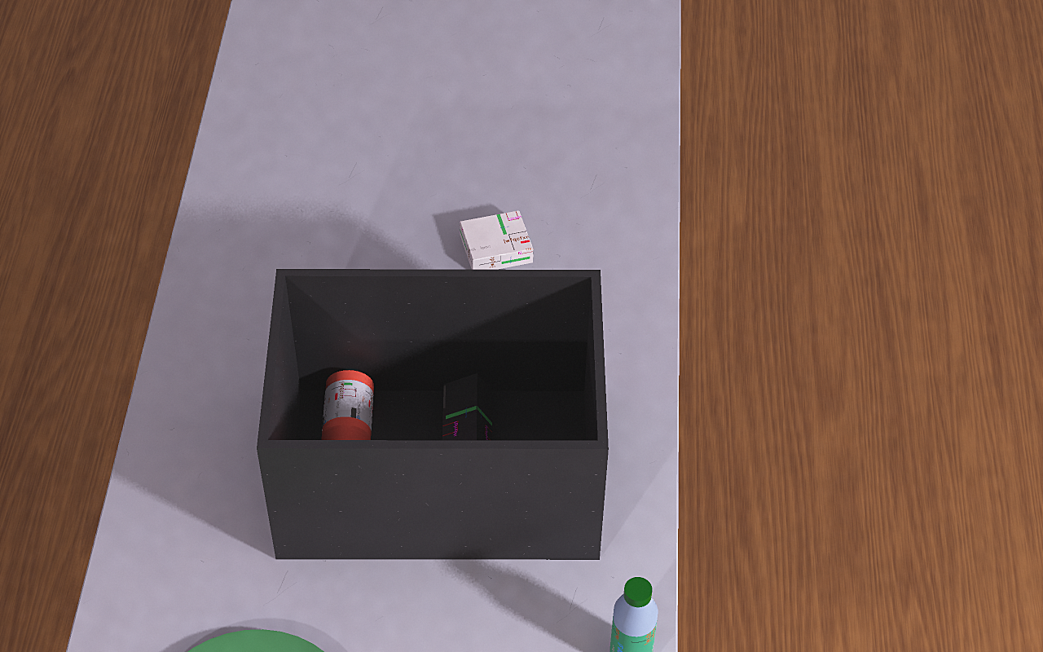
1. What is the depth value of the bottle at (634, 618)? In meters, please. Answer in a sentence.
The distance between the camera and the bottle at (634, 618) comes out to 1.93 m.
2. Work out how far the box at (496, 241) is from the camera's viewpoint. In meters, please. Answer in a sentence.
As far as I can tell, the box at (496, 241) is 2.40 m from the camera.
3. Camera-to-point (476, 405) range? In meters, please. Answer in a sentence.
The camera is separated from point (476, 405) by 2.18 m.
